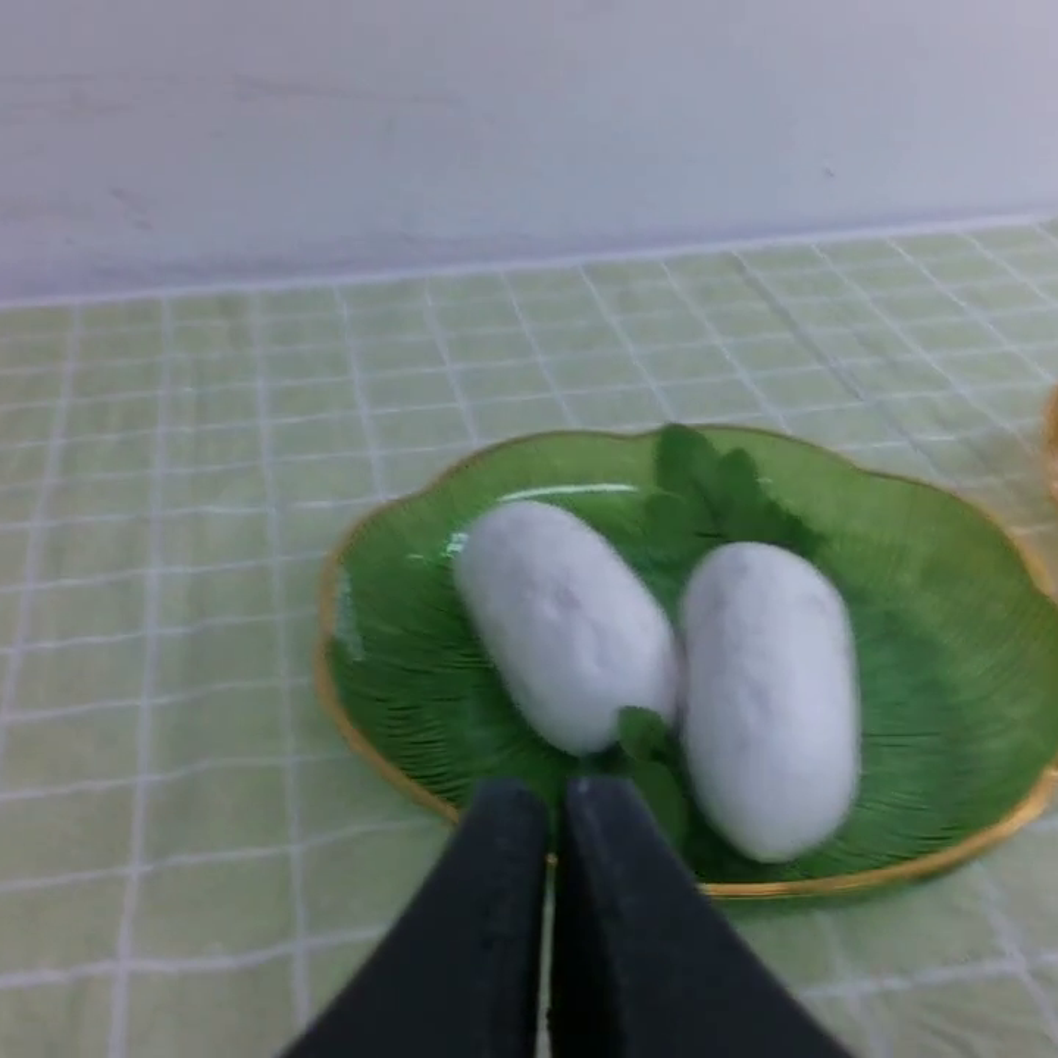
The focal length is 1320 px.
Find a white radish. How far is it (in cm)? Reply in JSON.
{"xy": [572, 626], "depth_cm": 40.5}
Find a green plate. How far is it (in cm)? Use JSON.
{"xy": [977, 659], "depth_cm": 45.2}
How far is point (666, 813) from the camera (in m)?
0.356
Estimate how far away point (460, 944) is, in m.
0.086
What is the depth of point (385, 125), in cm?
73.1
